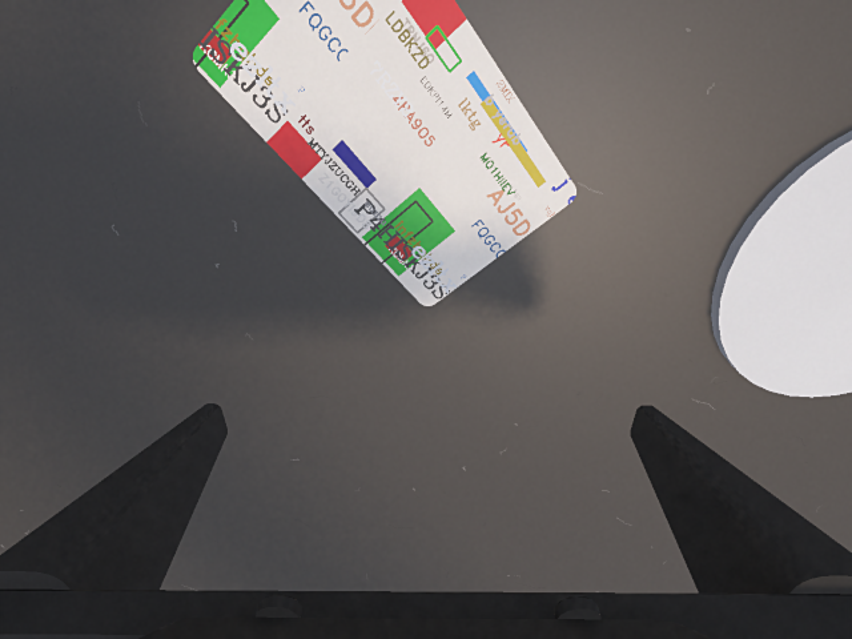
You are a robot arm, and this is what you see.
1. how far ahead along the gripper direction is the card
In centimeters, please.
4.1 centimetres
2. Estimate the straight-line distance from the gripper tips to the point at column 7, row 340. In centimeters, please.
13.7 centimetres
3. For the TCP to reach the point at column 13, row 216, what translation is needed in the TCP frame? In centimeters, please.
11.2 centimetres left; 3.6 centimetres up; 3.9 centimetres forward
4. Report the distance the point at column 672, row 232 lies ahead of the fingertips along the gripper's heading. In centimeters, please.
4.4 centimetres
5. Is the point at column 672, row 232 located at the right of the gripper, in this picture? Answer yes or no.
yes
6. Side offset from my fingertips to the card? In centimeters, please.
0.9 centimetres left
